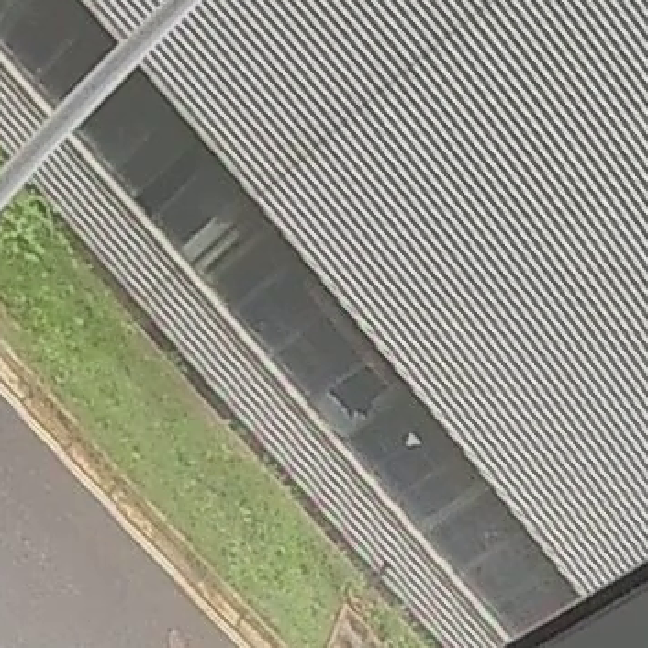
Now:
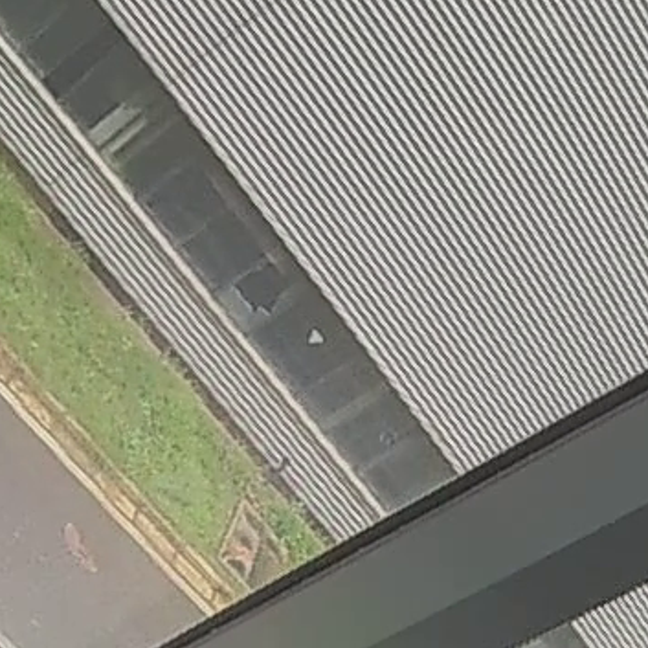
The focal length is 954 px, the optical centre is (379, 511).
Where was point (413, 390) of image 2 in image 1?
[516, 492]
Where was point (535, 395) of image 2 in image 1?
[645, 500]
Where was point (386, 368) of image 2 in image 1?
[485, 470]
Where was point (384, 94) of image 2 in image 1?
[472, 198]
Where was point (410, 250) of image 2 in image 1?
[505, 352]
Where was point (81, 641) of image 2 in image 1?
out of view
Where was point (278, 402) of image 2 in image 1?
[379, 509]
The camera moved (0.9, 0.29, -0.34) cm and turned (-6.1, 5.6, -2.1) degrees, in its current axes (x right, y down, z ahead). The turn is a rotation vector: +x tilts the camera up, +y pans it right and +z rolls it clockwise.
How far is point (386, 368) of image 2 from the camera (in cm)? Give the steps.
Same point in image 1: (485, 470)
Lens distortion: small
With the camera's turn undone = (485, 470) rotated by (6.1, -5.6, 2.1) degrees = (395, 370)
Shift in x = 395 − 386 = 9 px, too small to triangulate
Estimated depth ≈ 78.4 cm
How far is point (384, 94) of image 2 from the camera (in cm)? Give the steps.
Same point in image 1: (472, 198)
Lens distortion: too large to triangulate
Estimated depth ≈ 67.3 cm
